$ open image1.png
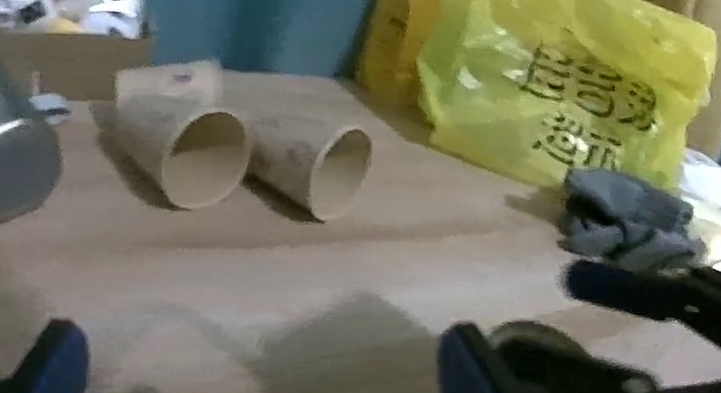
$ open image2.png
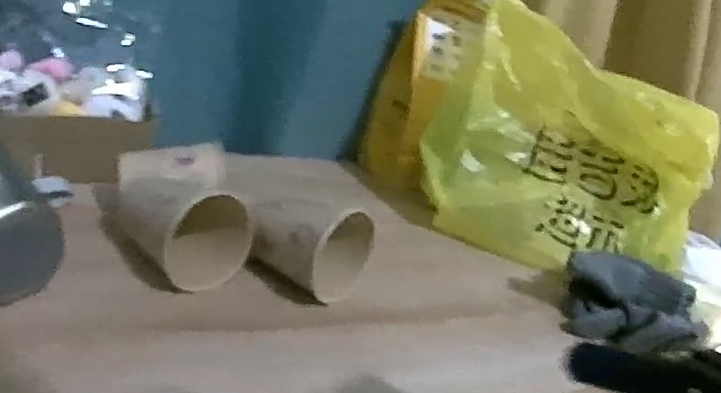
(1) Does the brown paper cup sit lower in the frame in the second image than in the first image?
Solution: Yes.
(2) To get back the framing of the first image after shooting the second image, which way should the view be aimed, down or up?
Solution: Down.
